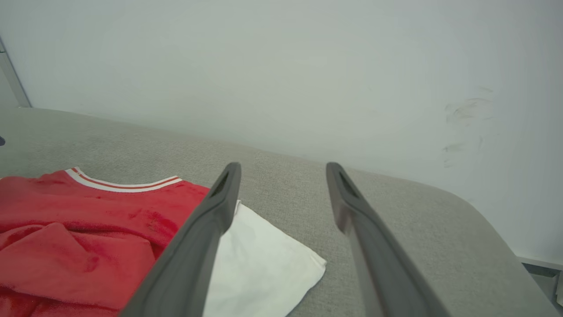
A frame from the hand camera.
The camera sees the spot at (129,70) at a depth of 0.584 metres.
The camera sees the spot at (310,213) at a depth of 0.287 metres.
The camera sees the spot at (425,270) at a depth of 0.240 metres.
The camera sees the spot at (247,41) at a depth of 0.493 metres.
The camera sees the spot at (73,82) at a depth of 0.641 metres.
